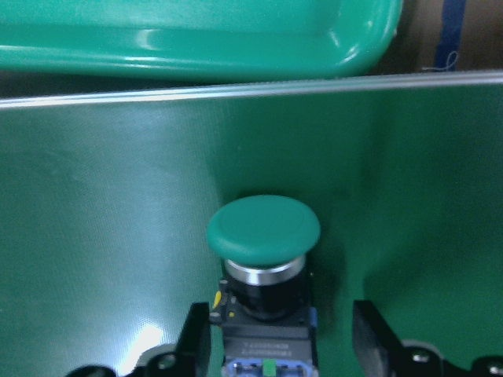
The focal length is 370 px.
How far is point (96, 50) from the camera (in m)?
0.168
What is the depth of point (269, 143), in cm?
13.1
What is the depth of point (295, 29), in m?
0.172
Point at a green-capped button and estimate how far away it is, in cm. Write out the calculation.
Location: (261, 231)
Edge pixels: (207, 231), (319, 231)
Apparent size = 319 − 207 = 112 px
True size ≈ 3.7 cm
Distance from the camera = focal length × true size / apparent size = 370 × 3.7 / 112 = 12.2 cm
